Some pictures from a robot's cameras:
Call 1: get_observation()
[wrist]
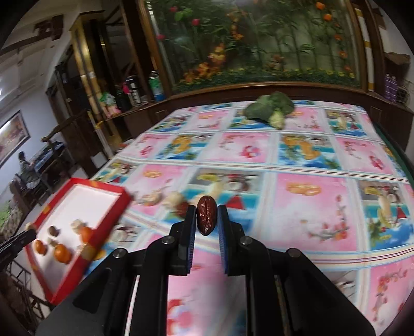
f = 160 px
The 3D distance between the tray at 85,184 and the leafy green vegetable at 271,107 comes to 50.4 centimetres.
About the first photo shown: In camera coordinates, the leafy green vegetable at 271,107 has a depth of 34.1 centimetres.
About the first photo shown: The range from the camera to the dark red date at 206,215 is 11.6 centimetres.
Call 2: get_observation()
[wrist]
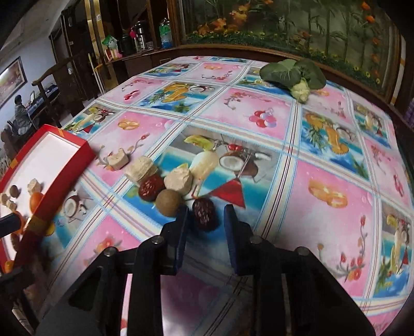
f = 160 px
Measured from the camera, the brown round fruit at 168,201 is 12.2 centimetres away.
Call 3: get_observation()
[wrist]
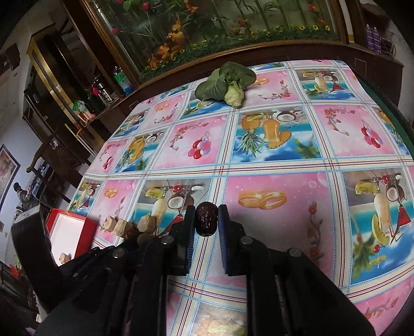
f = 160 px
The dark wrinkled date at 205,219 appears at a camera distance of 11.4 centimetres.
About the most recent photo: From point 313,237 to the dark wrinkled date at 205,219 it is 10.4 centimetres.
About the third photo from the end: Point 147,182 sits 30.5 centimetres from the camera.
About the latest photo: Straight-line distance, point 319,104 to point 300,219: 21.5 centimetres.
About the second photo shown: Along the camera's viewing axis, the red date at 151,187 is 13.1 centimetres out.
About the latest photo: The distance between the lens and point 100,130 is 176.8 centimetres.
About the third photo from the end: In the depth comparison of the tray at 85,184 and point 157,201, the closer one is point 157,201.
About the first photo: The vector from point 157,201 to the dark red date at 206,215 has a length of 15.5 centimetres.
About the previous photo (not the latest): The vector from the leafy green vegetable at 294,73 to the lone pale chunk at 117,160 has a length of 32.3 centimetres.
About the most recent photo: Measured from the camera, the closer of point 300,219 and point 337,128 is point 300,219.
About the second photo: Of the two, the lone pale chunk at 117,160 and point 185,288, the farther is the lone pale chunk at 117,160.
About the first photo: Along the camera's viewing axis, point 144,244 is 18.8 centimetres out.
